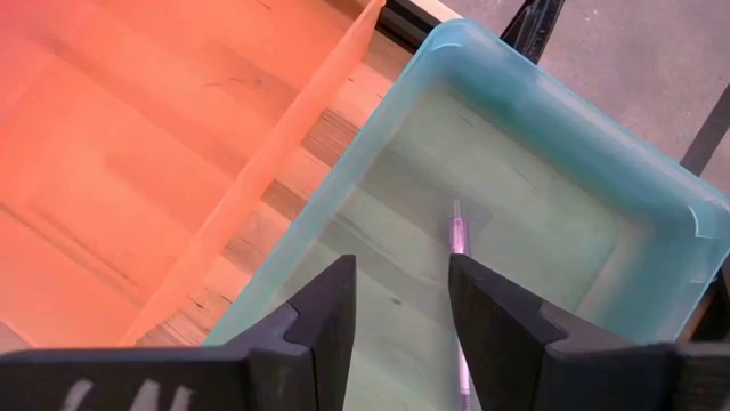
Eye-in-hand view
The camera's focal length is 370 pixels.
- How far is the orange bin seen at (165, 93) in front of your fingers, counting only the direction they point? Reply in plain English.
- The forward distance from the fingertips along the approach axis to the orange bin seen at (165, 93) is 6.4 in.
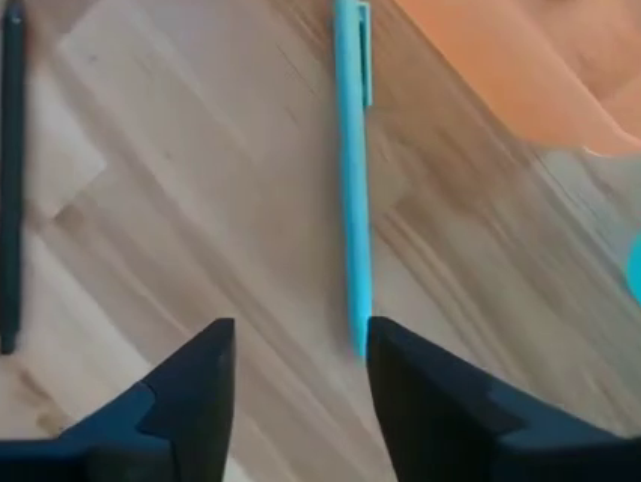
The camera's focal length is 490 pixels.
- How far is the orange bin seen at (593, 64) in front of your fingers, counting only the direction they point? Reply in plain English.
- The forward distance from the fingertips along the approach axis to the orange bin seen at (593, 64) is 3.7 in.
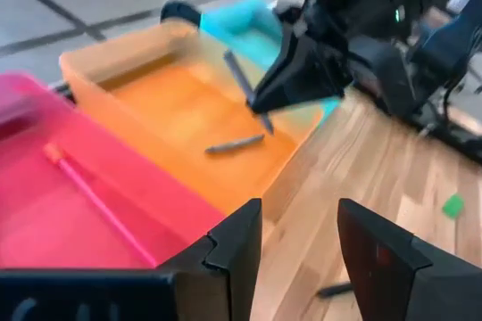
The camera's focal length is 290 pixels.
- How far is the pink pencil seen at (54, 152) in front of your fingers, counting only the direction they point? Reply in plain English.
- The forward distance from the fingertips along the approach axis to the pink pencil seen at (54, 152) is 6.9 in.
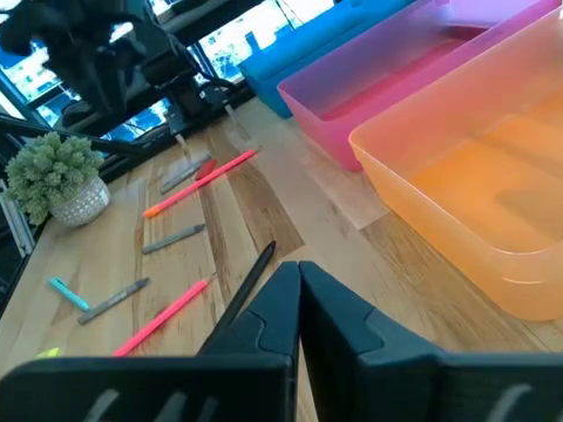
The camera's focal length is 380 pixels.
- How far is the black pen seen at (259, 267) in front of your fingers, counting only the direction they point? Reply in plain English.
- The forward distance from the fingertips along the approach axis to the black pen seen at (259, 267) is 8.2 in.
